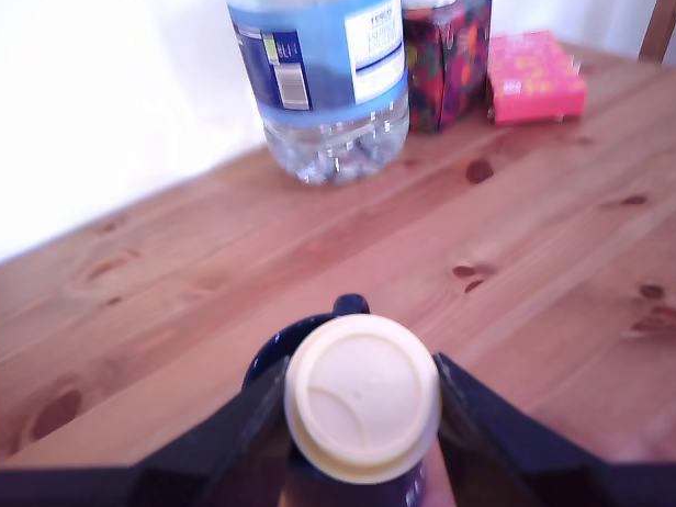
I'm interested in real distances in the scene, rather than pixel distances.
point x=220, y=200 ↔ point x=483, y=289 distance: 29 cm.
camera distance point x=483, y=289 minus point x=596, y=356: 6 cm.
point x=220, y=200 depth (from camera): 52 cm.
front-most of point x=476, y=324, point x=68, y=188: Point x=476, y=324.
farther of point x=526, y=420 and point x=565, y=199: Point x=565, y=199.
real distance point x=68, y=188 to point x=476, y=324: 41 cm.
point x=526, y=420–point x=596, y=356 distance: 26 cm.
